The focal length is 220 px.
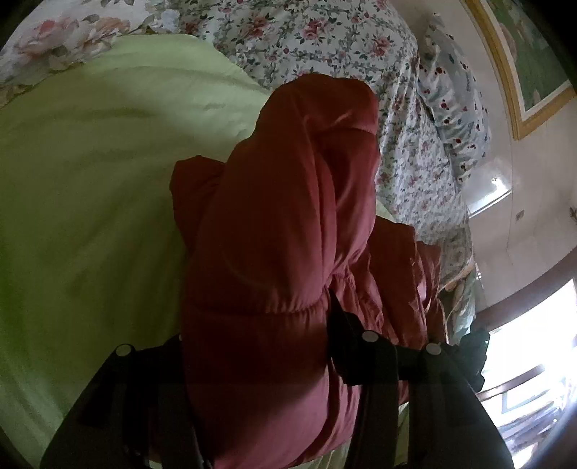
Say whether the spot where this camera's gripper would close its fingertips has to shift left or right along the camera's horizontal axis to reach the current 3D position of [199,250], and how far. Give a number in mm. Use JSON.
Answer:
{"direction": "left", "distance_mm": 31}

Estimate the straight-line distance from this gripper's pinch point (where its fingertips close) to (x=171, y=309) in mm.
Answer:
99

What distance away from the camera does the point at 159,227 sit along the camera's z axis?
0.18 m

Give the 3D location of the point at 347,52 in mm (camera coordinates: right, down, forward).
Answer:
(135, -358, 309)

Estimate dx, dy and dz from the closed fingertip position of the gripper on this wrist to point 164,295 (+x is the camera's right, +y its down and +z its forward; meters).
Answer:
(-0.095, 0.015, 0.034)

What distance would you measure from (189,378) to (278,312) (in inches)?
1.66

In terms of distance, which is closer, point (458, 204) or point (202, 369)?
point (202, 369)

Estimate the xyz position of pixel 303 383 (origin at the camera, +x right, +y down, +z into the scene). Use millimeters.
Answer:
(10, 58, 74)

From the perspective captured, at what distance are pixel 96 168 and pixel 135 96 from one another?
12.3 centimetres

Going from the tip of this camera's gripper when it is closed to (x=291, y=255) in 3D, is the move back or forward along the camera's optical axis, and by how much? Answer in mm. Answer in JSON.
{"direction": "back", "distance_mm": 49}

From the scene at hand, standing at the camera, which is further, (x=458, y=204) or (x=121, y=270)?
(x=458, y=204)

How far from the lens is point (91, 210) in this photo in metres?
0.14

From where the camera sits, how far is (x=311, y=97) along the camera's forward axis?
0.11m

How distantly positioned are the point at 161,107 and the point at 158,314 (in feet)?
0.80

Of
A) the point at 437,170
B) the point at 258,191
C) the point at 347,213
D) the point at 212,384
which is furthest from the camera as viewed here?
the point at 437,170

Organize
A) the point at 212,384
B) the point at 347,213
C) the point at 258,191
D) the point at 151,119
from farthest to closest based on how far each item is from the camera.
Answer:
the point at 151,119 → the point at 347,213 → the point at 258,191 → the point at 212,384

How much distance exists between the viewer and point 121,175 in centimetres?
16.8

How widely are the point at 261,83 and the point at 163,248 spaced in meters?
0.39

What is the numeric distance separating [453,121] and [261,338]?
2.350 ft

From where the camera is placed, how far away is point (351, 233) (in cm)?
11.7

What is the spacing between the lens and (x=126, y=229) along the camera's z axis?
158 mm

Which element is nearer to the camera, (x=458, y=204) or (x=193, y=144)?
(x=193, y=144)

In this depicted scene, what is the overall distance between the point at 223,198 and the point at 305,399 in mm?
90

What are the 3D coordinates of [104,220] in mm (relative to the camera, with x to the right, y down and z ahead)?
(-146, -13, 145)

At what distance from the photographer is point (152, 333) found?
144 millimetres

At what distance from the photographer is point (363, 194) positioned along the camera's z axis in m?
0.12

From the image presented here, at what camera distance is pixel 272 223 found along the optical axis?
82mm
